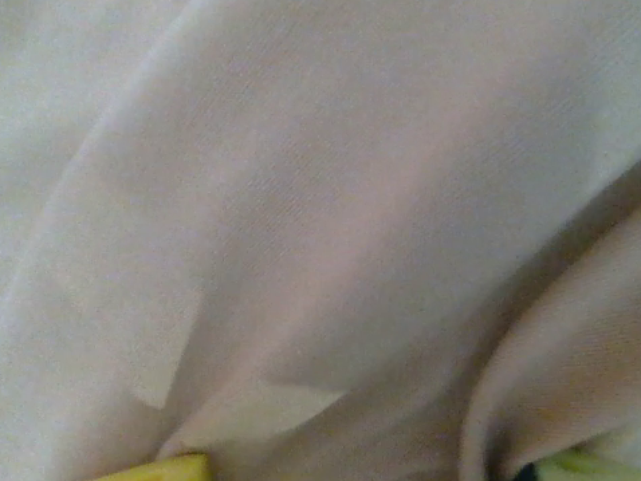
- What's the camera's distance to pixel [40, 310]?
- 12 centimetres.
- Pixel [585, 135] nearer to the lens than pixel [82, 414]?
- Yes.
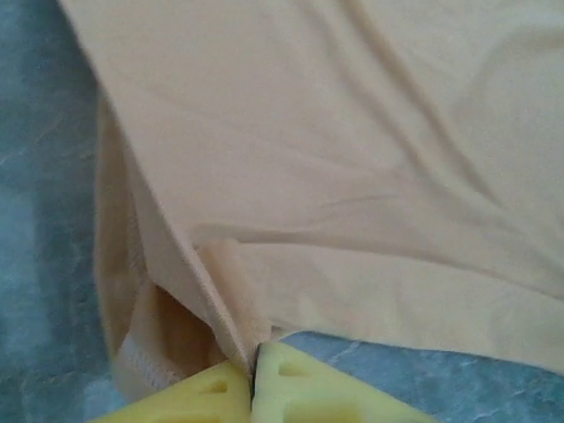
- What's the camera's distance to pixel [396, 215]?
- 26 centimetres.
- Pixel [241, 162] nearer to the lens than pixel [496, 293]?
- Yes.
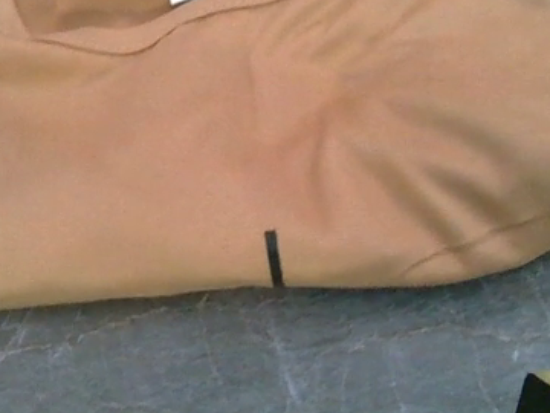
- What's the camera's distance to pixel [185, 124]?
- 18 centimetres.
